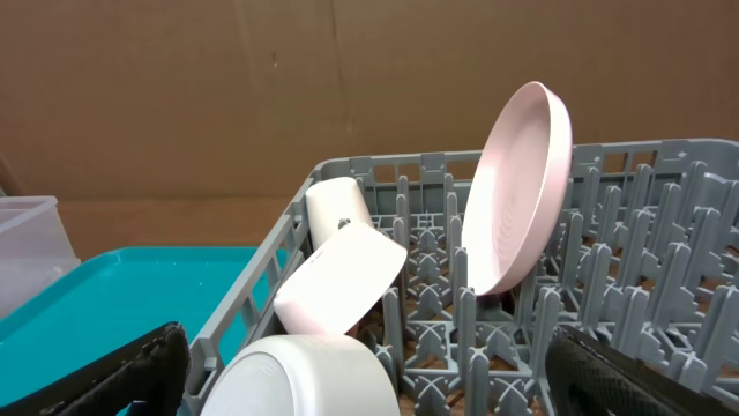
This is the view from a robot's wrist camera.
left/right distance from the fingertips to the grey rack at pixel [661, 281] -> right 8.9 in
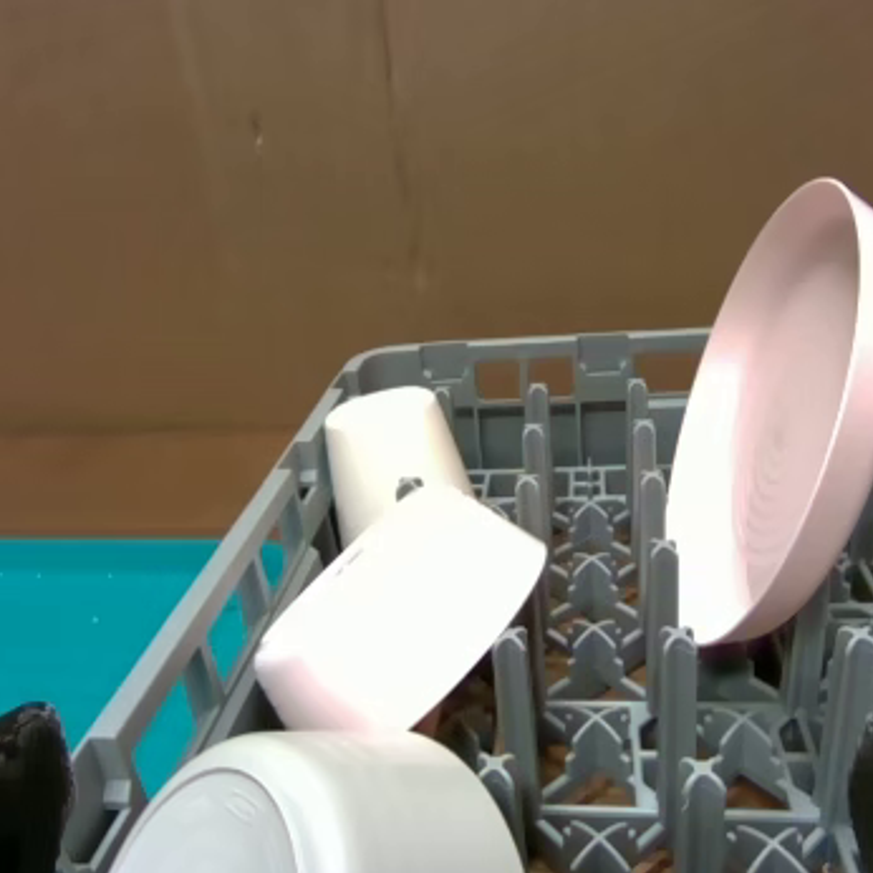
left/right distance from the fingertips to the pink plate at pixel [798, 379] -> right 5.6 in
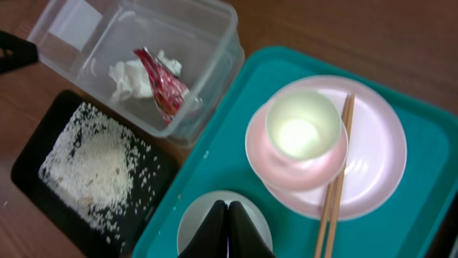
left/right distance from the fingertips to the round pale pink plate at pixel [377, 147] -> right 7.2 in
